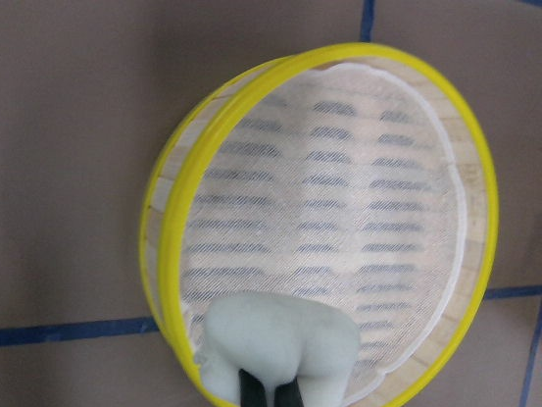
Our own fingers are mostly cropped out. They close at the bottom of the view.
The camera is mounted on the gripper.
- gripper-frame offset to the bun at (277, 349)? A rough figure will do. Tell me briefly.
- 0cm to the right, 2cm up and 1cm back, gripper frame.
